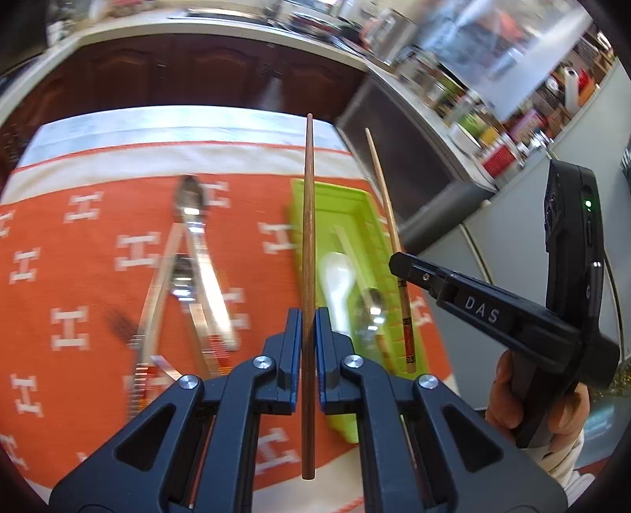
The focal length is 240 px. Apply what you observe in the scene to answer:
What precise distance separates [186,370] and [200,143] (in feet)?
1.040

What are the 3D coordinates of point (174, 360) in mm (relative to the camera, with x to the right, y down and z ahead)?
(-126, 105, 185)

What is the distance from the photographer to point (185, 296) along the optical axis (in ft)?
0.716

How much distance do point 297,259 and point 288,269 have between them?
0.063 ft

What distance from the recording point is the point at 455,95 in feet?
2.332

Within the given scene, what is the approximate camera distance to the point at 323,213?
0.352 metres

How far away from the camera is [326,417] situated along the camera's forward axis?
21.2 centimetres

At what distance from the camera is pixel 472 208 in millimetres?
605

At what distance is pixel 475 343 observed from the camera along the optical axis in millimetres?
547

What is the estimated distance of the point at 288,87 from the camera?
791 mm

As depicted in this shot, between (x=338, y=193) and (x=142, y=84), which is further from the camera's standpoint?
(x=142, y=84)

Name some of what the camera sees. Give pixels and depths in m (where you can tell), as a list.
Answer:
- metal spoon (371, 306): 0.292 m
- dark brown chopstick (308, 221): 0.143 m
- white ceramic spoon (335, 276): 0.295 m
- orange tablecloth (99, 284)

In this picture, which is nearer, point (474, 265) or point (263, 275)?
point (263, 275)

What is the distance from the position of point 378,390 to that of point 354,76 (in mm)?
1070

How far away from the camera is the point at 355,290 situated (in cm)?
30.7

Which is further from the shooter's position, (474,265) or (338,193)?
(474,265)

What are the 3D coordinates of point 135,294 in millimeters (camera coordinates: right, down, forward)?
(-175, 46, 196)

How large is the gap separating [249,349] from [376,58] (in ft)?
3.879
